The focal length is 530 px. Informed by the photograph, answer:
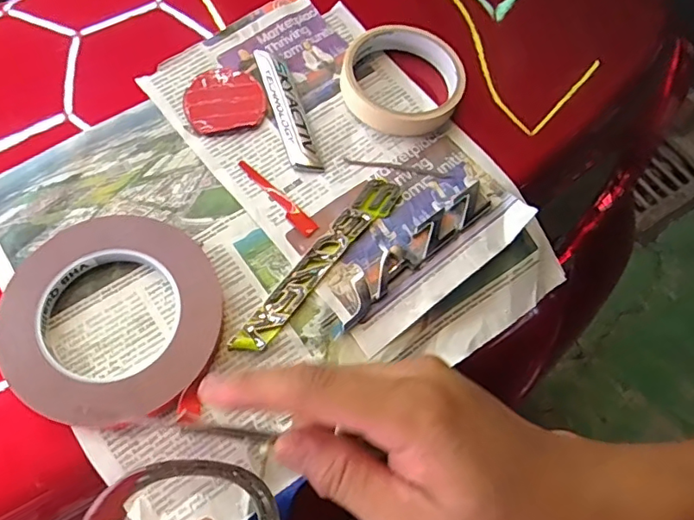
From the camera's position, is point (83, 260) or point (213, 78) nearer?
point (83, 260)

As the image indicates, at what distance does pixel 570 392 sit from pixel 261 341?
1.400 meters

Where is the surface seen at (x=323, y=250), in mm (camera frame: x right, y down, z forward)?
(-16, -6, 335)

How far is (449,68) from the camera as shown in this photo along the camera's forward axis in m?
0.407

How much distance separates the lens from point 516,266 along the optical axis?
0.364 m

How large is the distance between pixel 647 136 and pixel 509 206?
0.325 m

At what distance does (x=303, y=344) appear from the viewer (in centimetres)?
31.2

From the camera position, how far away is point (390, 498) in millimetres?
208

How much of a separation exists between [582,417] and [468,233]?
1340mm

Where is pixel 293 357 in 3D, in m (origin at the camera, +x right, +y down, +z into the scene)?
(-0.032, 0.058, 0.311)

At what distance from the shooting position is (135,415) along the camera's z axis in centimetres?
27.9

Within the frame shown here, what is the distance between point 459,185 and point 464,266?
2.42 inches

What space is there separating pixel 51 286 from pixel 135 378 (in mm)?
79

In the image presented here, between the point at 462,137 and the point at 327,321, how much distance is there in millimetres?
172

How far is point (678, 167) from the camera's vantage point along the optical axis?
1882mm

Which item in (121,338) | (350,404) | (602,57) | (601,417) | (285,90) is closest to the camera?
(350,404)

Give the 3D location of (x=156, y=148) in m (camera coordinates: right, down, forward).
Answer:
(-0.133, -0.078, 0.359)

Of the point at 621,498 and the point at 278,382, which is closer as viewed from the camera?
the point at 278,382

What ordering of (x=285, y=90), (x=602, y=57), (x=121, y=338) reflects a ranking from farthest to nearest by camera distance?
(x=602, y=57) > (x=285, y=90) > (x=121, y=338)

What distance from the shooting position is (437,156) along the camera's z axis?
0.382 metres

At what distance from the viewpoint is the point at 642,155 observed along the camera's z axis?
2.036 ft

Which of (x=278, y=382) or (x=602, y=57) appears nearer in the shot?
(x=278, y=382)

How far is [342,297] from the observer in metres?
0.327
